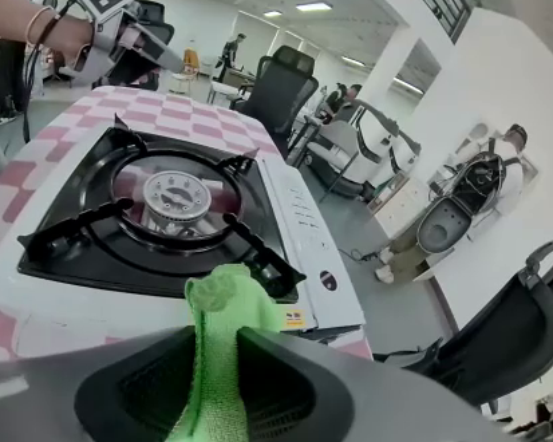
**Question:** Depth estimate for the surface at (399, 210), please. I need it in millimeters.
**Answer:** 2484 millimeters

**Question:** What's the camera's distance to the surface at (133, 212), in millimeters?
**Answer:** 139 millimeters

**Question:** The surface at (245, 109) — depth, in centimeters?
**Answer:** 161.5 centimeters

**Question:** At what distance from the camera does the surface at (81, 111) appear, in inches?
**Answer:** 11.8 inches

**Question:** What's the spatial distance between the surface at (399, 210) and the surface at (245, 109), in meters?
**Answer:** 2.149 meters

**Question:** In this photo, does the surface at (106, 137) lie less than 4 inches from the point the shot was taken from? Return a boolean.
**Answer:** False

